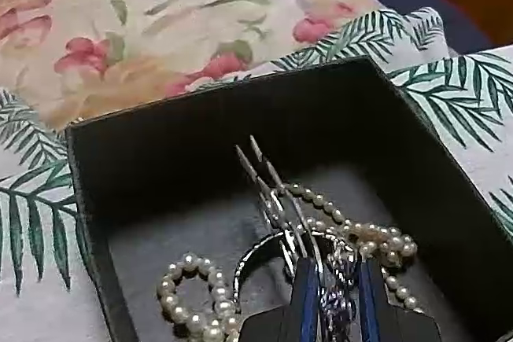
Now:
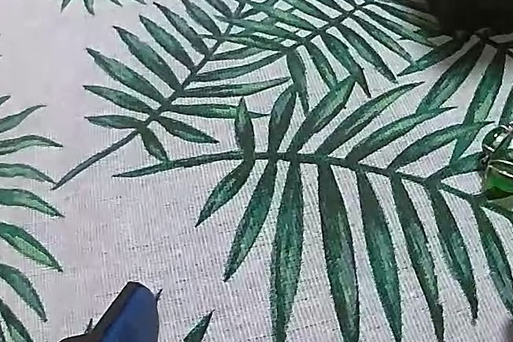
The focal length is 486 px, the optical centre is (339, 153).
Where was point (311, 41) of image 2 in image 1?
out of view
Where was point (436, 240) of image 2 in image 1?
out of view
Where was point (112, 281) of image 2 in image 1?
out of view
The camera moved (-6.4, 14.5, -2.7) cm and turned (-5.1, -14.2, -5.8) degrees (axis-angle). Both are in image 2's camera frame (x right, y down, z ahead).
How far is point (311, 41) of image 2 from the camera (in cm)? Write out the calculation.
Same point in image 1: out of view, so can't triangulate
Depth by eye ≈ 17.3 cm
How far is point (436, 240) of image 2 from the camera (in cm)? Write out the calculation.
Same point in image 1: out of view, so can't triangulate
Depth by eye ≈ 13.2 cm
